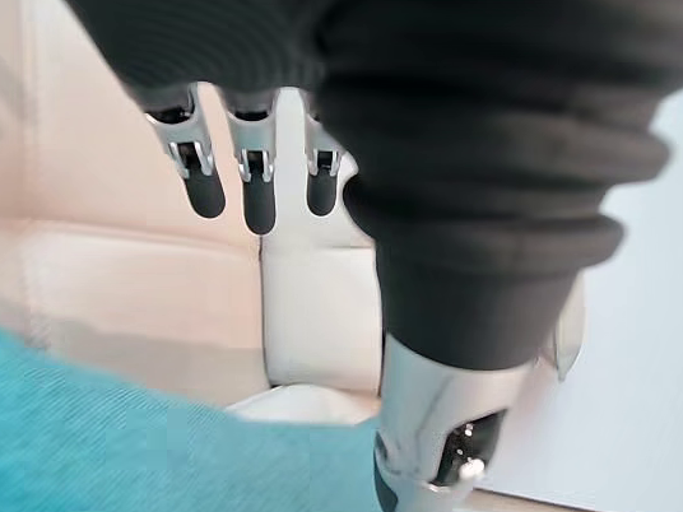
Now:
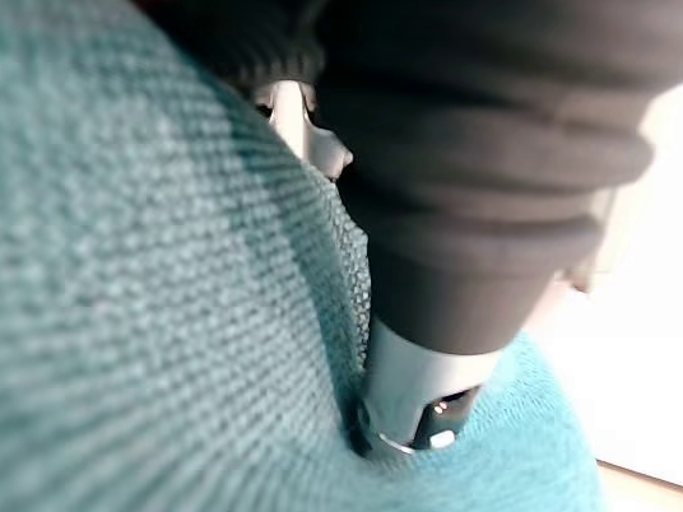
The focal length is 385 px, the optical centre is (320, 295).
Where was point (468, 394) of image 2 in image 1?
on the gripper
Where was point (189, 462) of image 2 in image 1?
out of view
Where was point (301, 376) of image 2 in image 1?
out of view
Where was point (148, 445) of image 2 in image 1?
out of view
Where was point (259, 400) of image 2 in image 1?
out of view
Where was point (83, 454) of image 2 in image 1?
out of view
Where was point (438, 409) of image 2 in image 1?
on the gripper
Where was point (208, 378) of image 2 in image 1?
out of view
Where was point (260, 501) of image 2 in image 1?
out of view
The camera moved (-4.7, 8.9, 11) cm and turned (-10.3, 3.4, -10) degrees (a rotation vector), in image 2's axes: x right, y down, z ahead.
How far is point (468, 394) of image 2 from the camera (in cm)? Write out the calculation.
Match in image 1: it moves with the camera, so can't triangulate
Depth ≈ 7.5 cm
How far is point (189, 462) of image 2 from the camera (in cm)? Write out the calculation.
Match in image 1: out of view, so can't triangulate
Depth ≈ 5.3 cm
